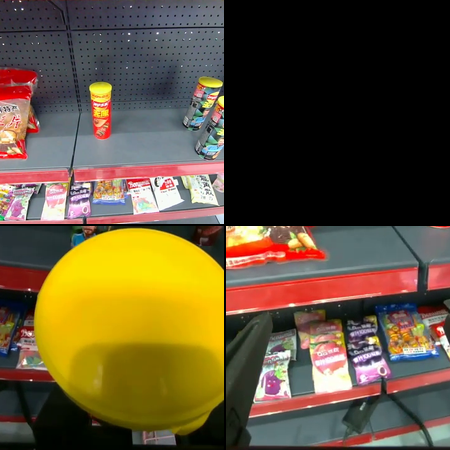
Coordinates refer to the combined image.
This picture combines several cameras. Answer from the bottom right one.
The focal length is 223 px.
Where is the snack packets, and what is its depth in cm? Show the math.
Location: (350, 352)
Edges: (348, 354), (380, 345)
Apparent span = sqrt((380 - 348)**2 + (354 - 345)**2) = 33 px
Real span ~ 11.4 cm
Depth = focal length * real span / apparent span = 223 * 11.4 / 33 = 77.0 cm
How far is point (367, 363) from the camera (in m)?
0.70
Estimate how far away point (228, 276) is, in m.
0.34
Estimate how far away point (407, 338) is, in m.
0.75
